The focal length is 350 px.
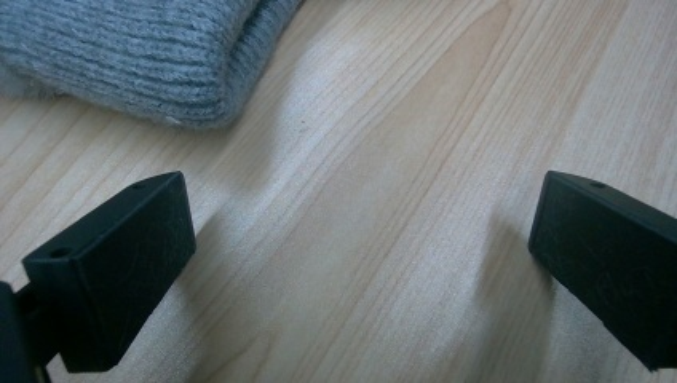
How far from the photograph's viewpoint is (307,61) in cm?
12.1

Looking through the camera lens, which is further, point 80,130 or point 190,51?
point 80,130

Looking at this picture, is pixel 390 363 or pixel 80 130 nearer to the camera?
pixel 390 363

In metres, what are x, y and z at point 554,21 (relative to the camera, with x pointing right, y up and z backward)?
(0.081, 0.064, -0.129)

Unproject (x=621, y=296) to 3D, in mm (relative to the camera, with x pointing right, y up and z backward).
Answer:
(53, -20, -64)

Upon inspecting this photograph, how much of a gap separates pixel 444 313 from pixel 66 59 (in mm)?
119

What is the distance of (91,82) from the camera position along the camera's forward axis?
0.092 meters

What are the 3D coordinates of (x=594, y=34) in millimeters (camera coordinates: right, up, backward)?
(95, 58, -127)

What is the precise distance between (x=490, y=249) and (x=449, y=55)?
2.76 inches

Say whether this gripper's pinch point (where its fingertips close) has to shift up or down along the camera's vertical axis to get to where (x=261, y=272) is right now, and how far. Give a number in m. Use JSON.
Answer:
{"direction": "down", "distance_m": 0.020}

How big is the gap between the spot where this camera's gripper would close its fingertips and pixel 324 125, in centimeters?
2.7

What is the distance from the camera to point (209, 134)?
11.0cm

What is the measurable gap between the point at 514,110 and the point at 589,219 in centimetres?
5.5

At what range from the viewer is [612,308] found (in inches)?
2.62

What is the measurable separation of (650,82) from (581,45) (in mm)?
25

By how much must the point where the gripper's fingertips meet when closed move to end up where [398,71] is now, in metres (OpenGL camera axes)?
(0.011, 0.044, -0.008)

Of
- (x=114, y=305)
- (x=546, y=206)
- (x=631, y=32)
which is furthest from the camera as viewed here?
(x=631, y=32)

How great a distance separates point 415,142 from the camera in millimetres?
110

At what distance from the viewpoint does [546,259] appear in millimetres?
86

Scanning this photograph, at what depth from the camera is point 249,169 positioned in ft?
0.346

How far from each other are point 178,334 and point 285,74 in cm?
8.6

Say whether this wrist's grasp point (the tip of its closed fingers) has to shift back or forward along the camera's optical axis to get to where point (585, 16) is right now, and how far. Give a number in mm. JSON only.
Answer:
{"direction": "forward", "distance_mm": 19}

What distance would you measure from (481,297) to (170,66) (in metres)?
0.100

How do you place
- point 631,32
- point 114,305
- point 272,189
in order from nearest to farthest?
1. point 114,305
2. point 272,189
3. point 631,32

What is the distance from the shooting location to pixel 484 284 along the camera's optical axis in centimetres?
9.4

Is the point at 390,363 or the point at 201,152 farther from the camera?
the point at 201,152

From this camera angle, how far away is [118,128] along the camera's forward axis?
0.111 meters
